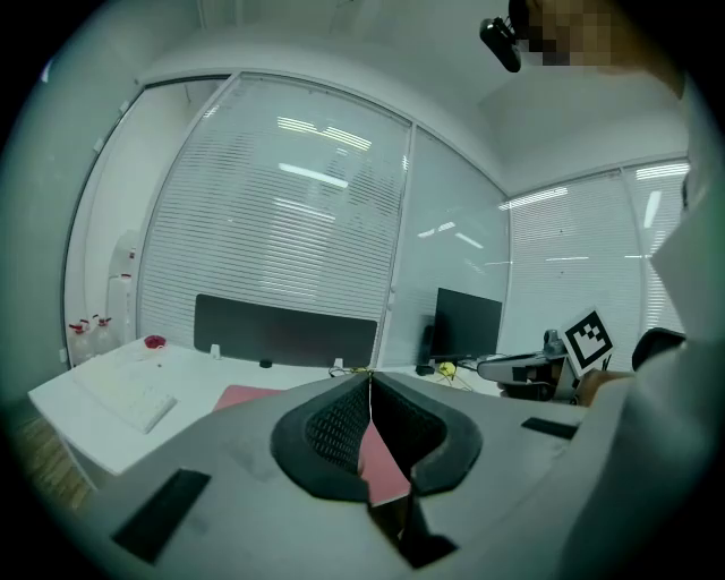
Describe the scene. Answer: A wide fisheye view shows an office-like room with glass partitions and window blinds. A white table holds a keyboard and a few other items, and a dark monitor stands farther back. Black textured gripper fingers are in the foreground, with something pink beneath them.
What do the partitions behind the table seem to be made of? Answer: They seem to be made of glass set in frames.
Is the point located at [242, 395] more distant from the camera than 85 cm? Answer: No.
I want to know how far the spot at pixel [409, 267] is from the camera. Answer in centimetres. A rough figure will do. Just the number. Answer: 90
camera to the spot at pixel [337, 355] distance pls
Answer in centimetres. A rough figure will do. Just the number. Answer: 73
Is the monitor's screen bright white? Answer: No, the screen is dark.
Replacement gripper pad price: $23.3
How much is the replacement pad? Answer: $23.3
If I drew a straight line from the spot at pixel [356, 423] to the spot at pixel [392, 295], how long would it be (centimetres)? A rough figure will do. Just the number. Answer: 78
